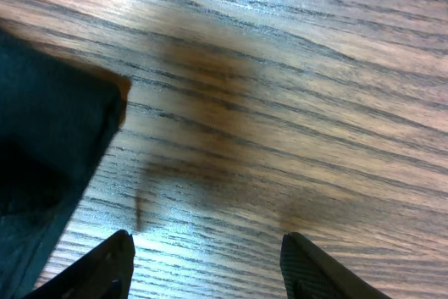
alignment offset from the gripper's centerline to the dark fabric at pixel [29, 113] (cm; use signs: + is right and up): [-5.7, 4.4]
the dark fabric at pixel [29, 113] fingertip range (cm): 7.3
